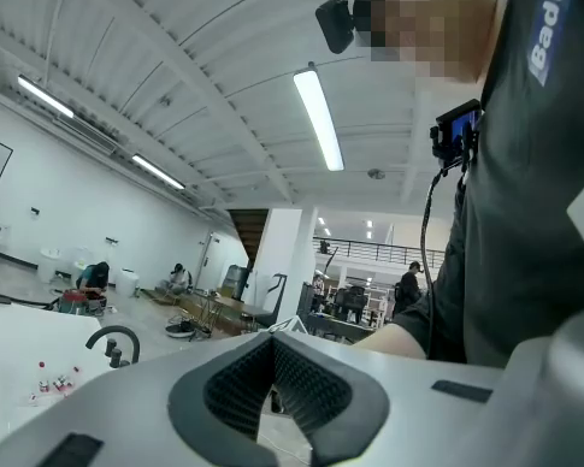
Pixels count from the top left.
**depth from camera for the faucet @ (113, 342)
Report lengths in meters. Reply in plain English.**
The faucet @ (113, 342) is at a depth of 0.548 meters.

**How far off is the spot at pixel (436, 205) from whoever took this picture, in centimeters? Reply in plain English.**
The distance between the lens and the spot at pixel (436, 205) is 250.1 centimeters.

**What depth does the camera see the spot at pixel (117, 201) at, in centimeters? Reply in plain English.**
The spot at pixel (117, 201) lies at roughly 302.8 centimeters from the camera.

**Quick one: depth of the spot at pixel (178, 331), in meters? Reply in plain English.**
In camera coordinates, the spot at pixel (178, 331) has a depth of 2.190 meters.

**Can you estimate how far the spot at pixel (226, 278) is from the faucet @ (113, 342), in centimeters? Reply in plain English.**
The Euclidean distance from the faucet @ (113, 342) to the spot at pixel (226, 278) measures 408.7 centimeters.

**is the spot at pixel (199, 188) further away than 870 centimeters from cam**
No

